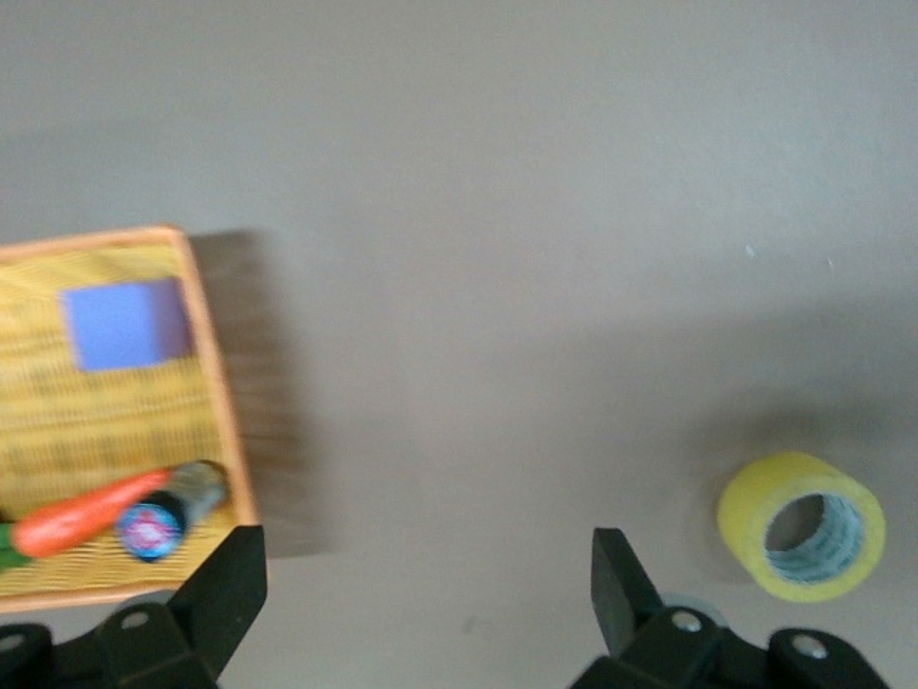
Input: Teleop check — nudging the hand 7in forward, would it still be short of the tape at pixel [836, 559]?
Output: yes
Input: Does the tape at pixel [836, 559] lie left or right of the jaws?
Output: right
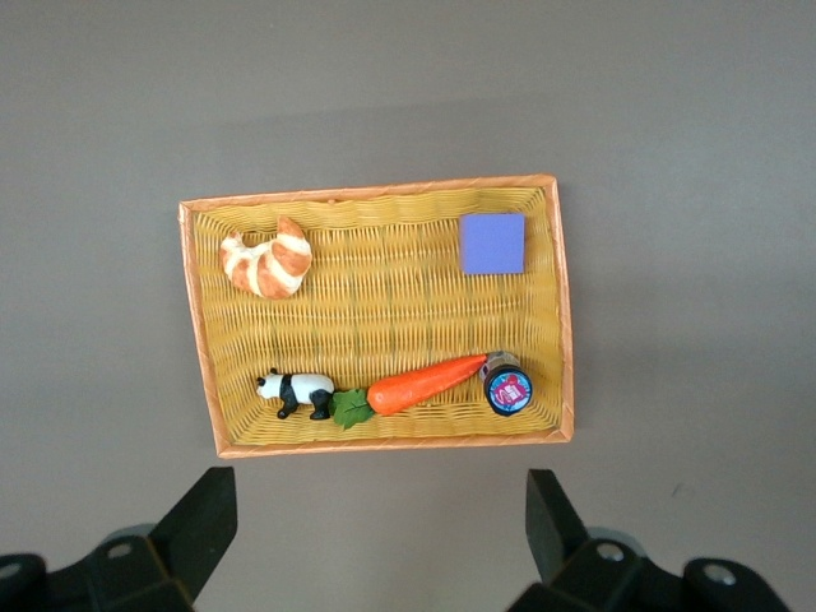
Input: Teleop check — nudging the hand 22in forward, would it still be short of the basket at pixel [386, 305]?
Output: no
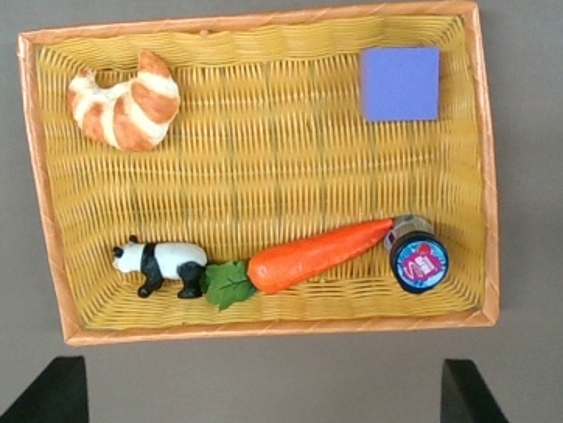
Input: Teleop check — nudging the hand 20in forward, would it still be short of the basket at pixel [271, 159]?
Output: no
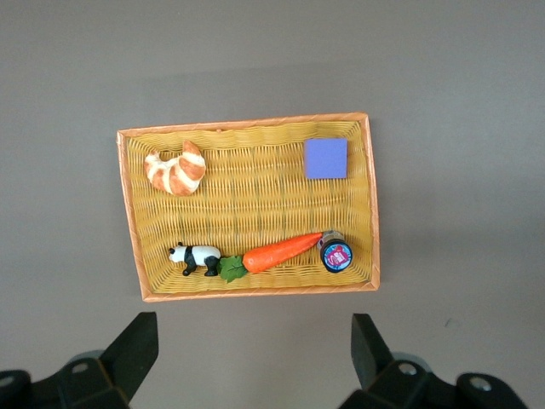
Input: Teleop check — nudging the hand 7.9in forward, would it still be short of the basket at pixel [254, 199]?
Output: yes
